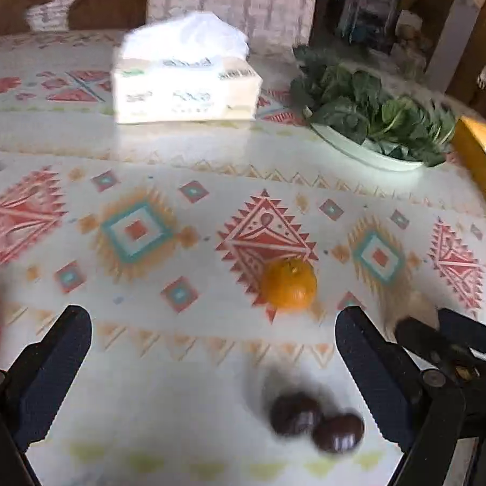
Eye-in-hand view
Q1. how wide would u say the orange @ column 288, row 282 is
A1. roughly 3.3 cm

